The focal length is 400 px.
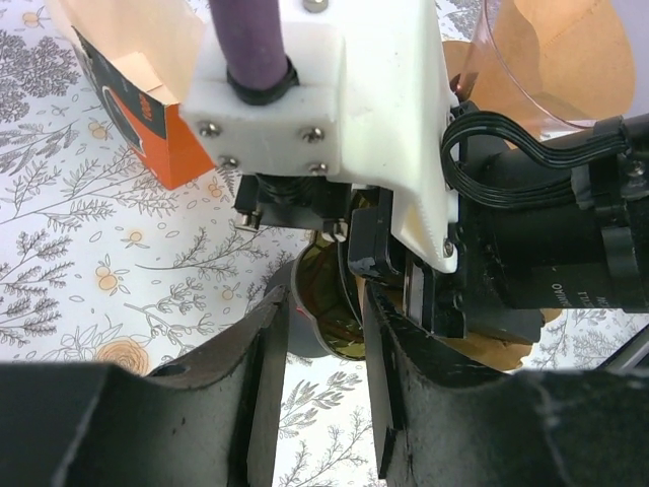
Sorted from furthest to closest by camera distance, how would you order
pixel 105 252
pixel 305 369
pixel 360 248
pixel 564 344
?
pixel 564 344
pixel 305 369
pixel 105 252
pixel 360 248

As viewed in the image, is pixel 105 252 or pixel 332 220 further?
pixel 105 252

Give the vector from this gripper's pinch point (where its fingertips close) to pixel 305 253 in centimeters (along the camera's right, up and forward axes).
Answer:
(-1.2, 1.5, 7.4)

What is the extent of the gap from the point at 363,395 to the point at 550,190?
0.973 feet

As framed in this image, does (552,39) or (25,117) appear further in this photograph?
(25,117)

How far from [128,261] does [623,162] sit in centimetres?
32.9

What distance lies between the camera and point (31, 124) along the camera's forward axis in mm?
323

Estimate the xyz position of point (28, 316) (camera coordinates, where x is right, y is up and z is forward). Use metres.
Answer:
(-0.222, -0.053, 0.289)

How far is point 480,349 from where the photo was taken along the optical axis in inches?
6.07

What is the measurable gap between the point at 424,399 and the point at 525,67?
0.215 metres

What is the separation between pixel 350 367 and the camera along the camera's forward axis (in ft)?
1.196

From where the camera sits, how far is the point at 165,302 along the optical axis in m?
0.324

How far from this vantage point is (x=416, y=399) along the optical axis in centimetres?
6.2

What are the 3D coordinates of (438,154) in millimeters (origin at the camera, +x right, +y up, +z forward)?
(28, 24, 105)

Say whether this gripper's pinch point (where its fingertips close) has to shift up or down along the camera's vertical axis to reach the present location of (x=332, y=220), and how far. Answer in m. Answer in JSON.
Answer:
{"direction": "up", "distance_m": 0.026}

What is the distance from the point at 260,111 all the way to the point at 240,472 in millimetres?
66

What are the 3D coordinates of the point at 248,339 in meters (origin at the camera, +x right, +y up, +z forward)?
(-0.019, -0.022, 0.094)

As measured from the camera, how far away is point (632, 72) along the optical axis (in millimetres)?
250

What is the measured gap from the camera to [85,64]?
29.3cm

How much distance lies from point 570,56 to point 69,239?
1.285 feet

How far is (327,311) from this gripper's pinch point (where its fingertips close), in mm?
72

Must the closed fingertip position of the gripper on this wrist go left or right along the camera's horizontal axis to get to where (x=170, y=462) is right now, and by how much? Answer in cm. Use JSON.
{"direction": "left", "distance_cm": 1.8}

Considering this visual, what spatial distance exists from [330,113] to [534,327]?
0.131 metres

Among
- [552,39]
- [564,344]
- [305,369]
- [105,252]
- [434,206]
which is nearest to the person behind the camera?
[434,206]

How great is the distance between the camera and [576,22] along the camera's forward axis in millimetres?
263

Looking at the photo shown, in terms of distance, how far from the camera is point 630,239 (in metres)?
0.099

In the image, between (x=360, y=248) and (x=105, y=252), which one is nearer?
(x=360, y=248)
